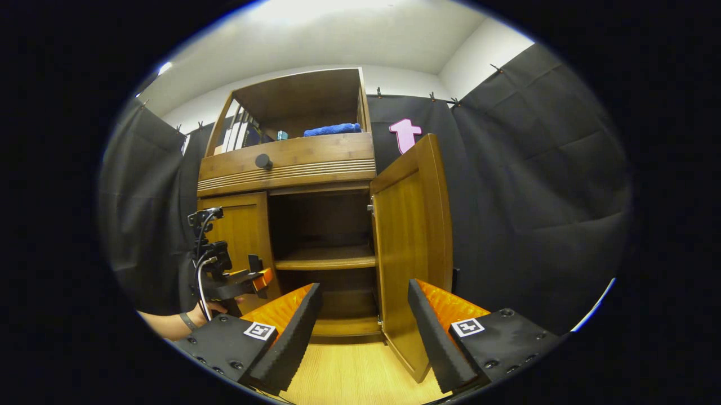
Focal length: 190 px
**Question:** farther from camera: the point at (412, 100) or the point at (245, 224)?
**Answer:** the point at (412, 100)

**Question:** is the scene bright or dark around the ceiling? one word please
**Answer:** bright

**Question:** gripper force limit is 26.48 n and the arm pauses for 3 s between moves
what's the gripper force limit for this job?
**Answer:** the gripper force limit is 26.48 n.

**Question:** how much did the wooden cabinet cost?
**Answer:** can't tell from the photo

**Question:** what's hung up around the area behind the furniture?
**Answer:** black sheets of fabric are hung up around it.

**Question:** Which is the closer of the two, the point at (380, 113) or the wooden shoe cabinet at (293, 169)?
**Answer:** the wooden shoe cabinet at (293, 169)

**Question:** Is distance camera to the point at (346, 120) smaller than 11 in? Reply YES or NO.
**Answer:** NO

